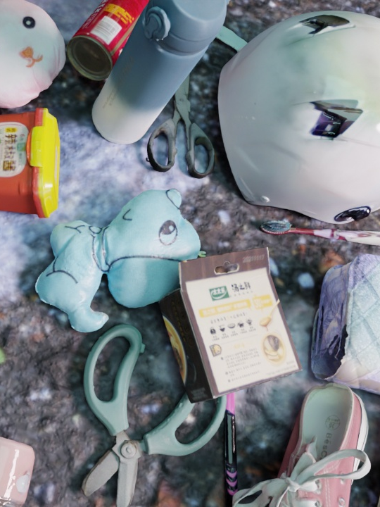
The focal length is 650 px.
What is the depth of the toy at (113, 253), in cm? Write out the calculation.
Edge pixels: (37, 294), (193, 226)
True span ≈ 16.4 cm
Span in the image = √((193 − 37)² + (294 − 226)²) = 170 px
Depth = focal length × true span ÷ span in the image = 650 × 16.4 ÷ 170 = 62.7 cm
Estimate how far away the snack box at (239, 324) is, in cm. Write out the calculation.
Edge pixels: (207, 256), (245, 388)
True span ≈ 13.2 cm
Span in the image = √((245 − 207)² + (388 − 256)²) = 137 px
Depth = focal length × true span ÷ span in the image = 650 × 13.2 ÷ 137 = 62.6 cm
